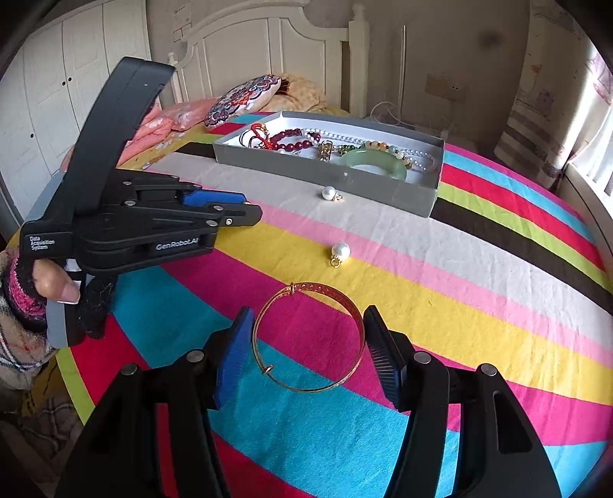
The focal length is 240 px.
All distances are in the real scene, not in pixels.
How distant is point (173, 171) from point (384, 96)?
0.964m

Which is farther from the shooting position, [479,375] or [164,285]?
[164,285]

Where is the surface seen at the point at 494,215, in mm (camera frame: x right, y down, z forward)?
(218, -44, 210)

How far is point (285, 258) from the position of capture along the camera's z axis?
0.598ft

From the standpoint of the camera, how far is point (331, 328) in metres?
0.142

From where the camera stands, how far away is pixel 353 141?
0.321 meters

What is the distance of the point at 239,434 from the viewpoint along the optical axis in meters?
0.099

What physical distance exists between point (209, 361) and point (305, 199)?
0.187 metres

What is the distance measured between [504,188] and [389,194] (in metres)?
0.225

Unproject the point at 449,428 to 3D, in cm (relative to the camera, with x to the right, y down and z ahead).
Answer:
(8.4, 10.3, 9.1)

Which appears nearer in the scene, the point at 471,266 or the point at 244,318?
the point at 244,318

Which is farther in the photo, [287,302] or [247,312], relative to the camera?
[287,302]

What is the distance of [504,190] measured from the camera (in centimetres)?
25.0

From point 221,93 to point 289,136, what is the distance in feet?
4.405

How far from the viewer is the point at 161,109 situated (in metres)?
1.651

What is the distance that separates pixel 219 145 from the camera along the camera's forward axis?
0.283m

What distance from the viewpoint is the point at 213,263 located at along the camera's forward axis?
0.601 feet

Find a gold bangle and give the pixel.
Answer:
(308, 337)
